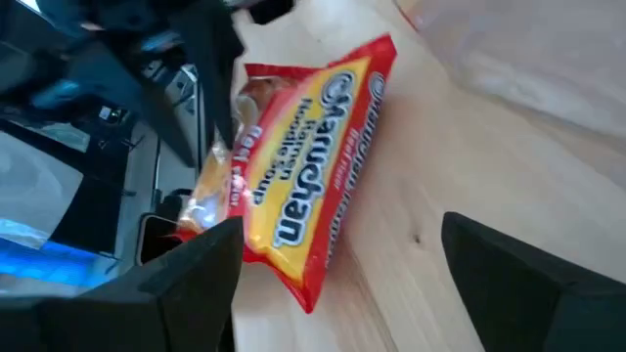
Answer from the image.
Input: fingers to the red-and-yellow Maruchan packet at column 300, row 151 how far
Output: 7.4 cm
